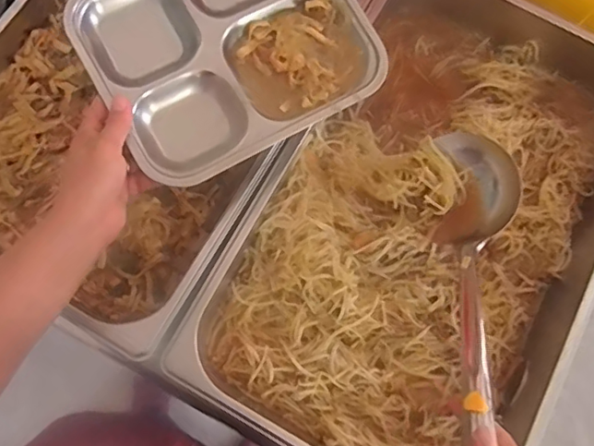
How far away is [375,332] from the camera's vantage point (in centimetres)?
57.1

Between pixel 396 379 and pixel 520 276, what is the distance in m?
0.173

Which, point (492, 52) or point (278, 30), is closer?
point (278, 30)

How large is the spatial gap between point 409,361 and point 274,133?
0.266 metres

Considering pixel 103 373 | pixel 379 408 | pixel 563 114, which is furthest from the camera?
pixel 103 373

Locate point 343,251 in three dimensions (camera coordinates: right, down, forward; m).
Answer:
(0.046, 0.028, 0.577)

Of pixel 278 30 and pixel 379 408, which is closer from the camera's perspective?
pixel 278 30

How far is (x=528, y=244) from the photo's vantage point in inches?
23.93

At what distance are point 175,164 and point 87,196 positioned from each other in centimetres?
9.2

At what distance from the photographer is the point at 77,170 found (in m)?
0.411

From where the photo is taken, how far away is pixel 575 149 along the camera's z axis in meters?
0.641

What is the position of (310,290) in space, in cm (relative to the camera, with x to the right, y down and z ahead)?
(1.2, 6.7, 56.3)

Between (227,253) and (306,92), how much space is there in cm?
16.5

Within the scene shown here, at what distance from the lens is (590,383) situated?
1528 mm

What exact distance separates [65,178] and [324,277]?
0.268 meters

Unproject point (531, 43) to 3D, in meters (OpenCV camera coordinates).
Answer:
(0.270, -0.208, 0.657)

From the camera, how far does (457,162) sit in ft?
1.836

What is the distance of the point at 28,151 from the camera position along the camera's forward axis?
0.544 meters

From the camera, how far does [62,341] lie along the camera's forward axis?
1.254 meters

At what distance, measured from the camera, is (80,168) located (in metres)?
0.410

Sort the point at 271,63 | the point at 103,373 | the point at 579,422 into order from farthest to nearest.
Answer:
the point at 579,422 → the point at 103,373 → the point at 271,63

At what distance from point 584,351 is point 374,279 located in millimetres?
1231

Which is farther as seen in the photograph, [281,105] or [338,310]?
[338,310]
